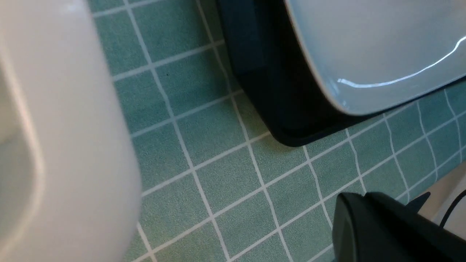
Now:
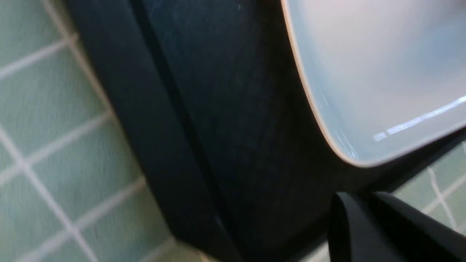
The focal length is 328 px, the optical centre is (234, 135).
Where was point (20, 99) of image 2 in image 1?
out of view
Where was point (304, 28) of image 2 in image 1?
out of view
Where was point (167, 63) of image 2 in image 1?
out of view
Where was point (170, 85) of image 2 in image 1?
out of view
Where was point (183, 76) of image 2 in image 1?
out of view
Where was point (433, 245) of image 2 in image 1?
on the gripper
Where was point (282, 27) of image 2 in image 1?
out of view
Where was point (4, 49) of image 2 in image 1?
out of view
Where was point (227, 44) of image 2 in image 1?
out of view
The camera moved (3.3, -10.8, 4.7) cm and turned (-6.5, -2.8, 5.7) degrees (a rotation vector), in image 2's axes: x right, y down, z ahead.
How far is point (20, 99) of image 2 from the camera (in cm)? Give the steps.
Match in image 1: out of view, so can't triangulate
Depth by eye ~ 15.3 cm
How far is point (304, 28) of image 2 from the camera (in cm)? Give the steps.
Match in image 1: out of view, so can't triangulate
Depth by eye ~ 20.8 cm
